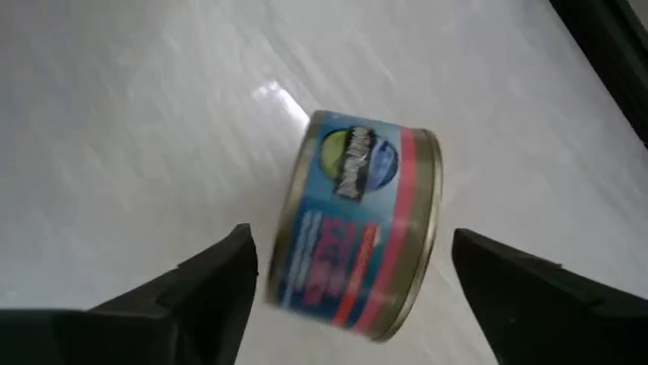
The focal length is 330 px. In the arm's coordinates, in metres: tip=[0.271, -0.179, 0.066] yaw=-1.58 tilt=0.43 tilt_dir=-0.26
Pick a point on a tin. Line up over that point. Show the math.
Tin: at (360, 241)
Where the gripper would land: (361, 240)
Offset right in the image ≈ -0.004 m
Offset up in the image ≈ 0.003 m
Image right, in the arm's axes = (cos(yaw), sin(yaw)) = (cos(-1.58), sin(-1.58)) = (-0.009, -1.000)
Image up, in the arm's axes = (-sin(yaw), cos(yaw)) = (1.000, -0.009)
Move = offset right * image right + offset up * image up = -0.004 * (-0.009, -1.000) + 0.003 * (1.000, -0.009) = (0.003, 0.004) m
New position = tip + move = (0.271, -0.179) + (0.003, 0.004) = (0.274, -0.175) m
Distance to move = sqrt(0.003^2 + 0.004^2) = 0.005 m
Already lined up (within 0.02 m)? 0.005 < 0.02, so yes
